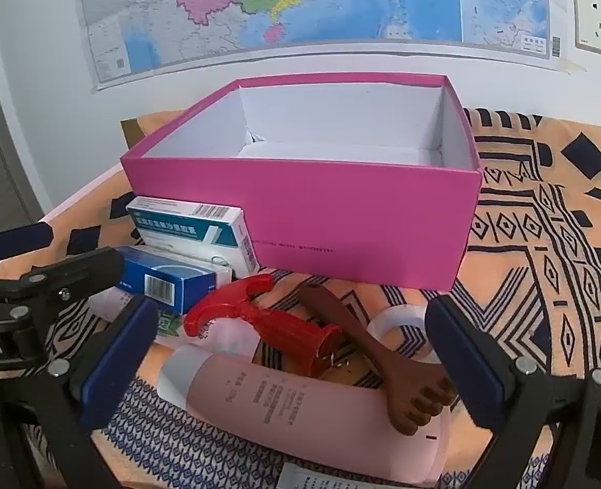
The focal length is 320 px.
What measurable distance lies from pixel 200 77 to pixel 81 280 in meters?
0.499

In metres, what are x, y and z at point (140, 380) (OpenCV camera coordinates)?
(-0.112, 0.100, 0.194)

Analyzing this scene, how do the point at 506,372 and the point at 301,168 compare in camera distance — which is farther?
the point at 301,168

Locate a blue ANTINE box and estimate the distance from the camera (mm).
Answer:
(174, 278), 199 mm

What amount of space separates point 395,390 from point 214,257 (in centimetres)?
17.4

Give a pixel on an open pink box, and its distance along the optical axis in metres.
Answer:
[302,213], 0.219 metres

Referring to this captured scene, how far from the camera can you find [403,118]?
370 mm

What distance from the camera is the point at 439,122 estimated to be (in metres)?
0.355

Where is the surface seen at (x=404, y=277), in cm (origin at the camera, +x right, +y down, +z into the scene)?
(7.8, 2.6, 23.0)

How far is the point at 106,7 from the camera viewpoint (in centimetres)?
44.1

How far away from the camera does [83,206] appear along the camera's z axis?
0.404 metres

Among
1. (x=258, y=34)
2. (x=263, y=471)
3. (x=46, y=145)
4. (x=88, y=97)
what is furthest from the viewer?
(x=46, y=145)

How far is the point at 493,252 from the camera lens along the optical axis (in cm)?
24.6

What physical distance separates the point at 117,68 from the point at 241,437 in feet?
2.369

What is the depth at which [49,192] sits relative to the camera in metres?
1.059

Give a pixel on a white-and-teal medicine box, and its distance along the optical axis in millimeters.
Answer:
(193, 227), 240 millimeters

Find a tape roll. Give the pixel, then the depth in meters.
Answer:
[399,322], 0.210 meters

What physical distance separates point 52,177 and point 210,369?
4.159 feet

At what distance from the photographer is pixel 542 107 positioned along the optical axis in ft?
1.038

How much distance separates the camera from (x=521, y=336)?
0.180 metres

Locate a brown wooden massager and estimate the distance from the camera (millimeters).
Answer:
[374,349], 179 millimeters

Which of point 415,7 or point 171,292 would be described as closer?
point 171,292

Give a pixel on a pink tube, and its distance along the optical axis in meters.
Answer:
(313, 416), 0.149 meters
